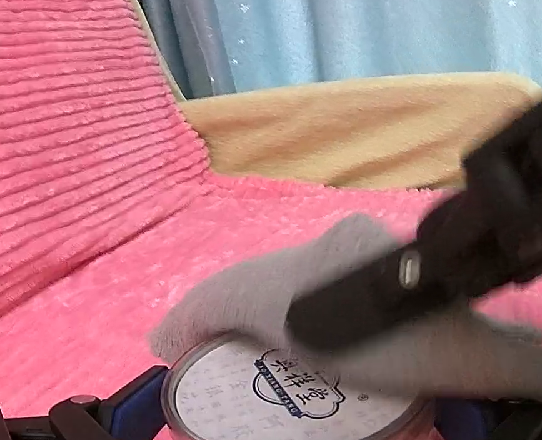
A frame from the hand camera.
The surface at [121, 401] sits 10.6 centimeters from the camera.
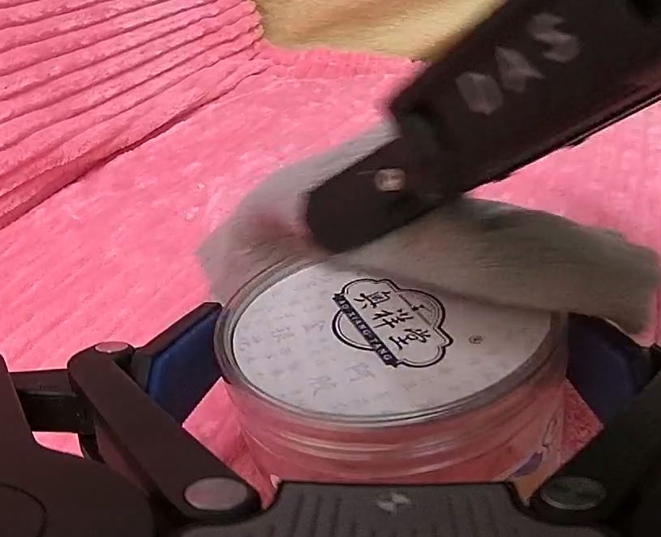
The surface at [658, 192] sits 32.2 centimeters from the camera.
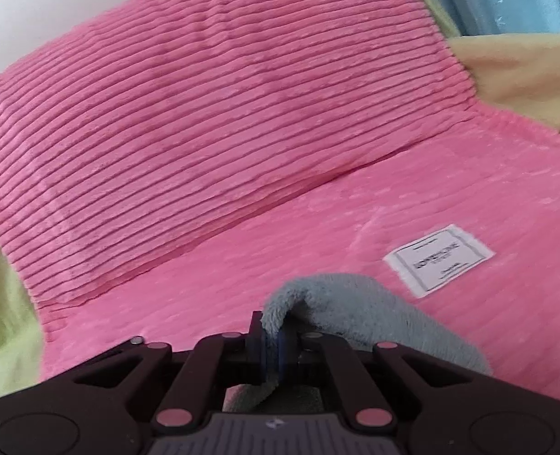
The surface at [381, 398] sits 6.0 centimeters from the camera.
